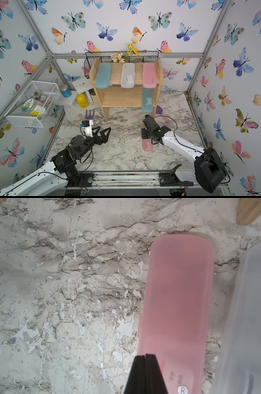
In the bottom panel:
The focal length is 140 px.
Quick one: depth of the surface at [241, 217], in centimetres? The camera is 14.9cm from the surface at [241, 217].
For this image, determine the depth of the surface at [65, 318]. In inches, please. 8.7in, roughly.
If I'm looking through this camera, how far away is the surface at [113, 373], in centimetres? It's 20.1cm away.
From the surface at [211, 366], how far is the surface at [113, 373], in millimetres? Best guess: 125mm.
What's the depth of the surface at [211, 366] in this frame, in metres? It's 0.170m away.
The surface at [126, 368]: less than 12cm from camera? no
